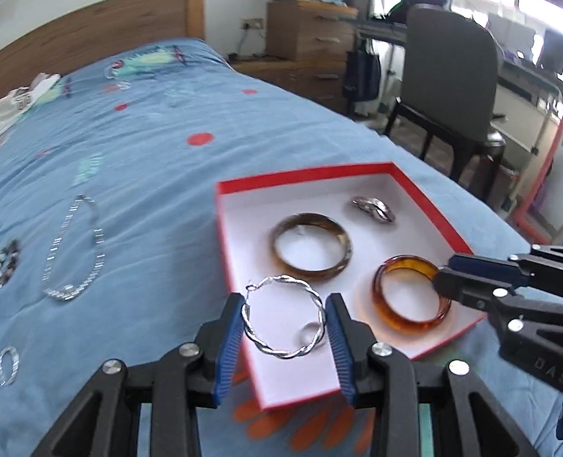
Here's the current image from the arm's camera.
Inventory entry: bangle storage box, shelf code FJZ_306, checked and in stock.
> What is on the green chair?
The chair is dark grey or black, not green.
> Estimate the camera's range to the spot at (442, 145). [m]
Roughly 1.499 meters
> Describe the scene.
A black gripper holds a twisted silver bangle above an open box with a red rim and white inside. The box contains two brown bangles and some small silver items, and more jewellery lies on the blue bedspread. A chair, a desk and wooden drawers are in the background.
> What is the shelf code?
FJZ_306
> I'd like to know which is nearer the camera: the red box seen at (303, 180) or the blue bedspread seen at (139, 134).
The red box
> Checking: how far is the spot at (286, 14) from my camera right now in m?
Roughly 1.244 meters
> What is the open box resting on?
A bed with a blue patterned cover.
